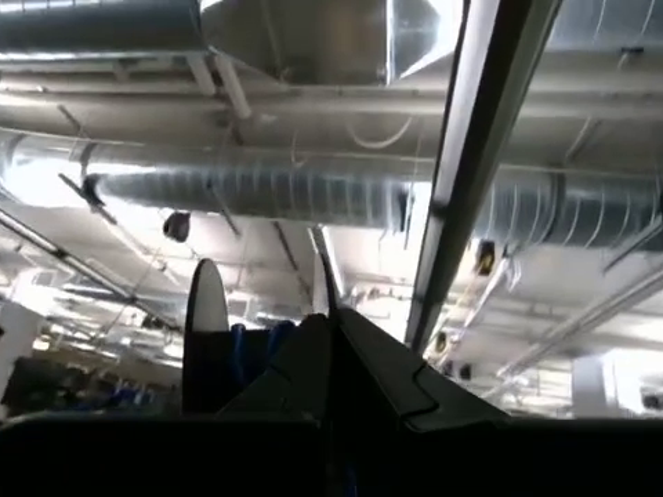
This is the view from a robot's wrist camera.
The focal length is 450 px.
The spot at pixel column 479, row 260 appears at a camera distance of 3664 millimetres.
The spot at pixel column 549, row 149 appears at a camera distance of 2645 millimetres.
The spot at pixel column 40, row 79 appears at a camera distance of 2693 millimetres.
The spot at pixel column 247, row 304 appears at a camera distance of 5523 millimetres.
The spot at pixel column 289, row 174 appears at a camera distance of 2780 millimetres.
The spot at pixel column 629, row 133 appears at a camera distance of 2455 millimetres.
